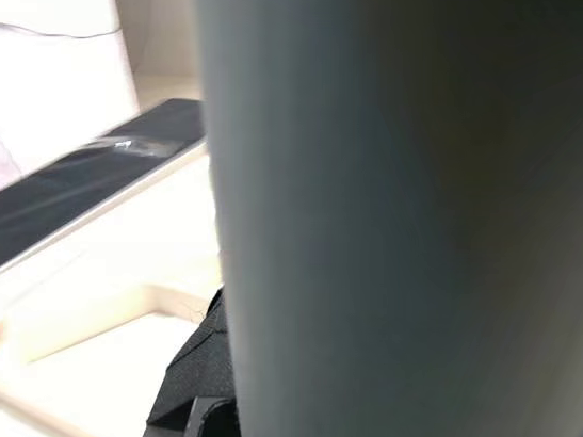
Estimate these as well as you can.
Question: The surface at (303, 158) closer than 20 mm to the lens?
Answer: No

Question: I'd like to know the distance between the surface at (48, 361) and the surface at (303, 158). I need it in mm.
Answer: ~347 mm

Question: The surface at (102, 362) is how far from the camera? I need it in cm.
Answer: ~32.2 cm

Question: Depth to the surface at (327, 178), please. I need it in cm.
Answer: ~4.5 cm

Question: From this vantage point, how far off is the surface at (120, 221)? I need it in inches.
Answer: ~17.3 in

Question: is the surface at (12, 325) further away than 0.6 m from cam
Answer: No

